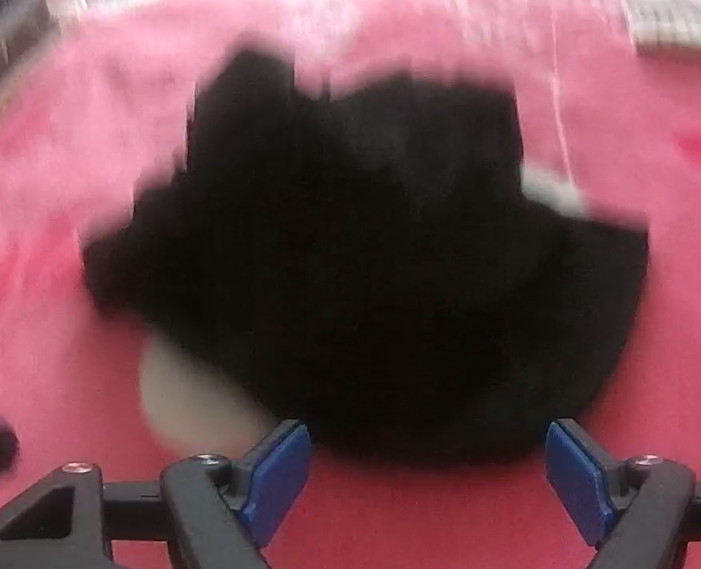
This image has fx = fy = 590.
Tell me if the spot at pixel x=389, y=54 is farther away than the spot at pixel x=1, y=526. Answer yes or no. Yes
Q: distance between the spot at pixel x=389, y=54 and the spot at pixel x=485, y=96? 19.0 centimetres
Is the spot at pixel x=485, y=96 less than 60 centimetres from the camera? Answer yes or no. Yes
